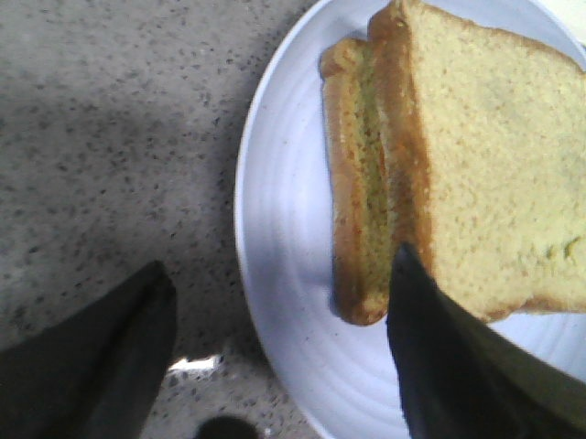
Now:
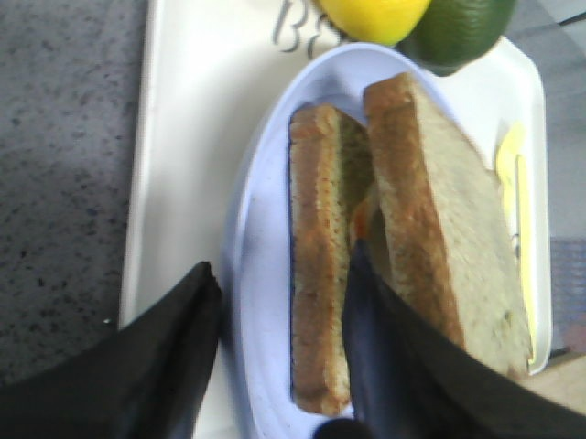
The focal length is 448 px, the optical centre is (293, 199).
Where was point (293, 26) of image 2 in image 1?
out of view
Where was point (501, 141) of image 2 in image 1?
out of view
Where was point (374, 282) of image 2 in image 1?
on the gripper
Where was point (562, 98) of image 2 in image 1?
out of view
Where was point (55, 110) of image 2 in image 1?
out of view
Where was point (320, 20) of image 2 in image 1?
out of view
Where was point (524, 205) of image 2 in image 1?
out of view
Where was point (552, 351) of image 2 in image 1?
out of view
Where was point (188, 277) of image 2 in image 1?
on the gripper
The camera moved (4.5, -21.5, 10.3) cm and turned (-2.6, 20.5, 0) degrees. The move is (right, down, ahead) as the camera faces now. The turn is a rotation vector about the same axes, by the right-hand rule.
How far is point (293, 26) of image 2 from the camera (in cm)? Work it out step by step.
In image 1: out of view, so can't triangulate
Depth ≈ 21.6 cm
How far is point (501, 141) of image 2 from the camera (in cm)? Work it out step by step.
In image 1: out of view, so can't triangulate
Depth ≈ 37.1 cm
